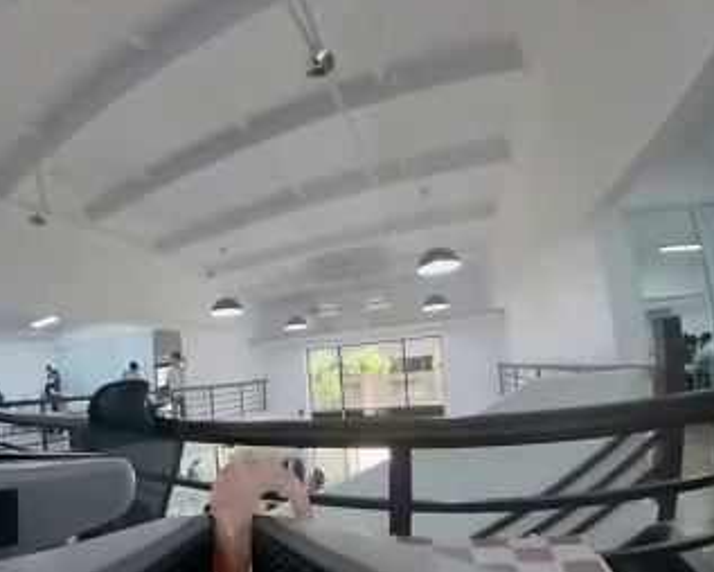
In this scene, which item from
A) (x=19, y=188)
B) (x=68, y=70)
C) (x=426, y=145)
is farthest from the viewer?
(x=426, y=145)

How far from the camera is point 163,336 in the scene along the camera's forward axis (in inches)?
192.76

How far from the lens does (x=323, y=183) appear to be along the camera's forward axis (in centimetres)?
470.1

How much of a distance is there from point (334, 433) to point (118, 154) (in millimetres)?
3789

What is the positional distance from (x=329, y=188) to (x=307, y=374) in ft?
10.815

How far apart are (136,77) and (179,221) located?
112.87 inches

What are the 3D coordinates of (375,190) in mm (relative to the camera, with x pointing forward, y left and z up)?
(4673, -264, 1259)

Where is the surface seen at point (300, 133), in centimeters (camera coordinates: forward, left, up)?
(363.3, 53.2, 165.9)

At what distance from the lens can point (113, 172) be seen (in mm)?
3296

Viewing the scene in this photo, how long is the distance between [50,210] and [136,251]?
4.920ft

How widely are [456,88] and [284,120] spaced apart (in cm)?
172.0

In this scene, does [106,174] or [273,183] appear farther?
[273,183]

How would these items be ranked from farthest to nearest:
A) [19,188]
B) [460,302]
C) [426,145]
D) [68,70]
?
[460,302], [426,145], [19,188], [68,70]

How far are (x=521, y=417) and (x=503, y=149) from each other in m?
4.350

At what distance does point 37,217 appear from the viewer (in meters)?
2.322

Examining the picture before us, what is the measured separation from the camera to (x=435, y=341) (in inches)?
235.90

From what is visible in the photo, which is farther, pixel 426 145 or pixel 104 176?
pixel 426 145

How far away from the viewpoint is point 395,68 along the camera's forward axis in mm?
3134

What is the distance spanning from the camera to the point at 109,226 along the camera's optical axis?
4126 mm

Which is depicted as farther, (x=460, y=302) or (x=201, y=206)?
(x=460, y=302)

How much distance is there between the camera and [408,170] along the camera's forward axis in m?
4.543

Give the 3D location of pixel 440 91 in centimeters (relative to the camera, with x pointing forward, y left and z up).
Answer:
(339.2, -89.9, 191.1)

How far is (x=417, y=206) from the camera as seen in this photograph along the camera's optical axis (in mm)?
5341
